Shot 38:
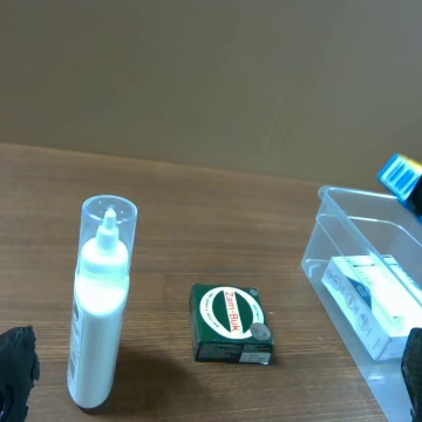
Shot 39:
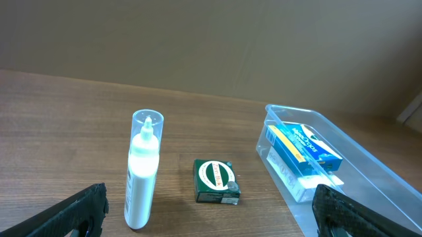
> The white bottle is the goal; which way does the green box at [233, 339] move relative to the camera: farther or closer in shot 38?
closer
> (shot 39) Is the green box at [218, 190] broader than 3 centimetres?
yes
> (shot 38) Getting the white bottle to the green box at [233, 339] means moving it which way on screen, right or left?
right
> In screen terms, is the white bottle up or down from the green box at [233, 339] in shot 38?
up
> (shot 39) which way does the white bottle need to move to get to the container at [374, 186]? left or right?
right
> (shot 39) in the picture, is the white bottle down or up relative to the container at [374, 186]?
up
